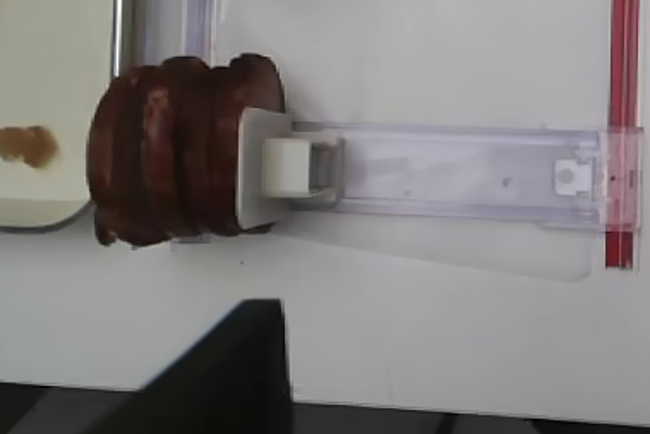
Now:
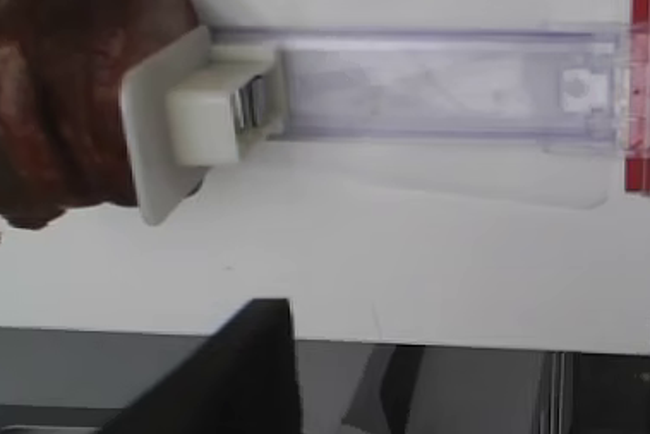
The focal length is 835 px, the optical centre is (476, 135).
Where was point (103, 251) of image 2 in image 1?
[169, 312]
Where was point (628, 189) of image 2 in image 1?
[607, 264]
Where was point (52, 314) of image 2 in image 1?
[111, 373]
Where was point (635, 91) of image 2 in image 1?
[612, 178]
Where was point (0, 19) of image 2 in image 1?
[157, 76]
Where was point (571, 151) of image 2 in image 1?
[562, 229]
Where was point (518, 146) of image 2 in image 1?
[520, 224]
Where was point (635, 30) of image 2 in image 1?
[611, 130]
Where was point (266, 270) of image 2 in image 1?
[304, 332]
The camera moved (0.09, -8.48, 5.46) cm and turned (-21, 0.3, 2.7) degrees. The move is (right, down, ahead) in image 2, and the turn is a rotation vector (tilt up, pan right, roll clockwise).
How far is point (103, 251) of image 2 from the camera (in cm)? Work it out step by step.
In image 1: (169, 312)
Lens distortion: small
With the camera's turn undone = (169, 312) rotated by (21, -0.3, -2.7) degrees = (169, 17)
Parallax in y = 17 - 251 = -234 px
Pixels from centre = 17 - 135 = -118 px
Depth = (focal length × move down - pixels from centre × move ahead) / parallax = (835 × (-8.48) - (-118) × 5.46) / (-234) = (-7080.8 - (-644.28)) / (-234) = -6436.52 / (-234) = 27.5 cm
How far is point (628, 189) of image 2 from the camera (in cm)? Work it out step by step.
In image 1: (607, 264)
Lens distortion: small
With the camera's turn undone = (607, 264) rotated by (21, -0.3, -2.7) degrees = (603, -52)
Parallax in y = -52 - 189 = -241 px
Pixels from centre = -52 - 135 = -187 px
Depth = (focal length × move down - pixels from centre × move ahead) / parallax = (835 × (-8.48) - (-187) × 5.46) / (-241) = (-7080.8 - (-1021.02)) / (-241) = -6059.78 / (-241) = 25.1 cm
